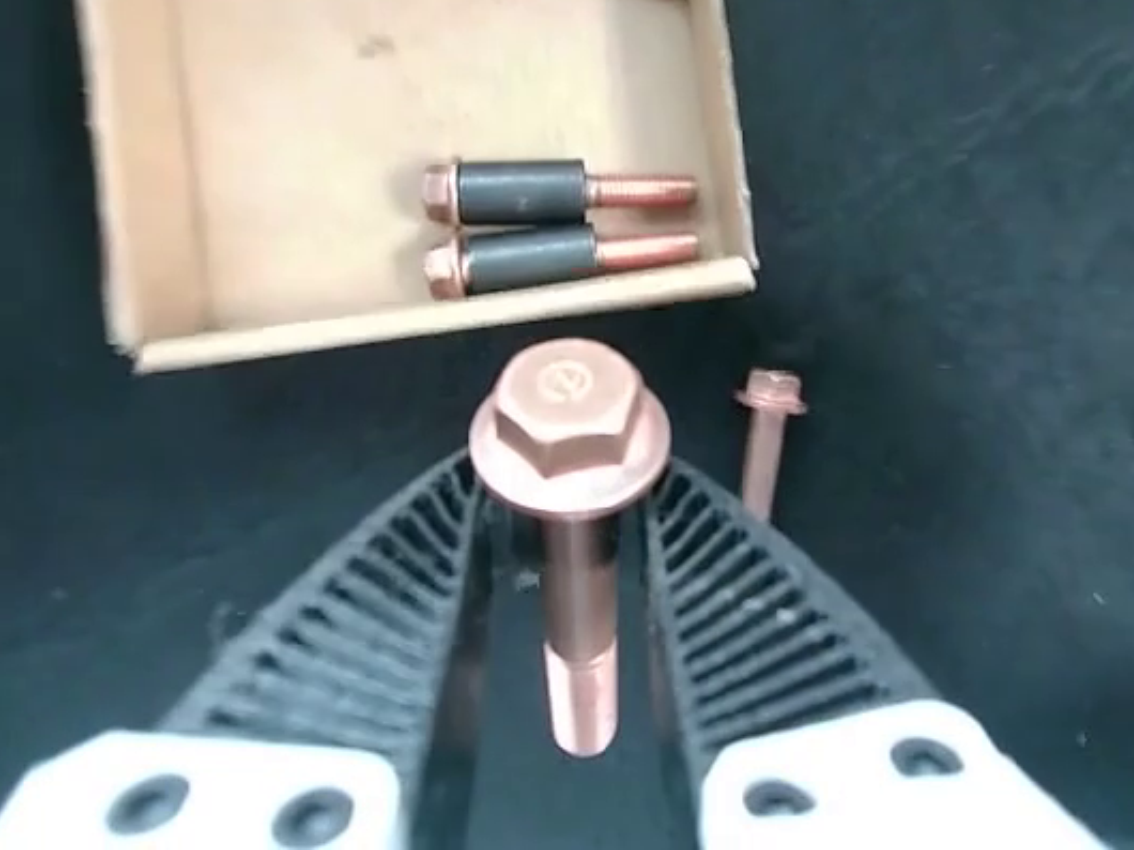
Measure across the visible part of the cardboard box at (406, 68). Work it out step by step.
Real span: about 17.4 cm
Edge pixels: (90, 99), (726, 38)
Apparent span = sqrt((726 - 90)^2 + (99 - 38)^2) = 639 px
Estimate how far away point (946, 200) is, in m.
0.281
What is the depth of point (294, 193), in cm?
28.9
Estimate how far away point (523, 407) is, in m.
0.113
